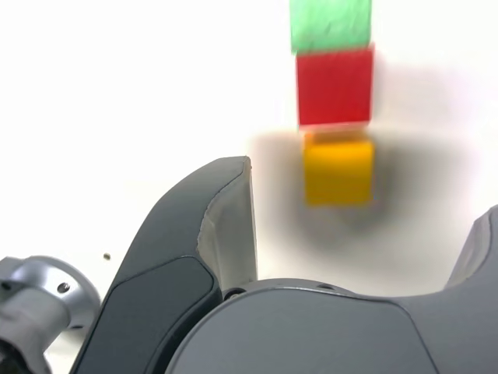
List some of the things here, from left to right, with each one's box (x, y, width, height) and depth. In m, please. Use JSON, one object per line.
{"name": "green block", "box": [290, 0, 81, 54], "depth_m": 0.154}
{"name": "red block", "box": [296, 48, 78, 78], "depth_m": 0.165}
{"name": "yellow block", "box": [303, 132, 71, 74], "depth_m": 0.187}

